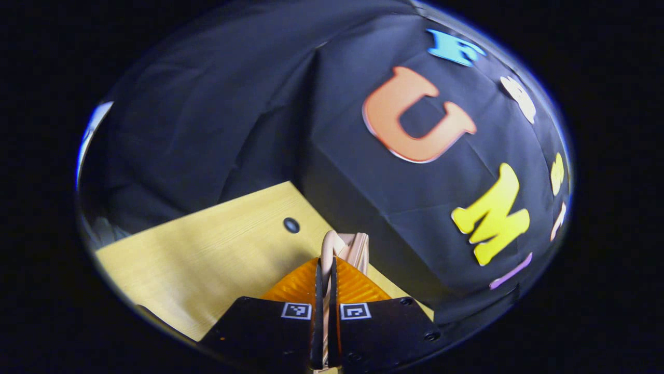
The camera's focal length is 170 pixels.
the point at (x=338, y=162) farther than the point at (x=233, y=227) by - 178 mm
estimated depth of the point at (x=311, y=219) - 472 mm
sensor-to-point at (x=324, y=210) distance - 514 mm
the point at (x=407, y=125) depth - 376 mm
the point at (x=438, y=144) z distance from camera - 360 mm
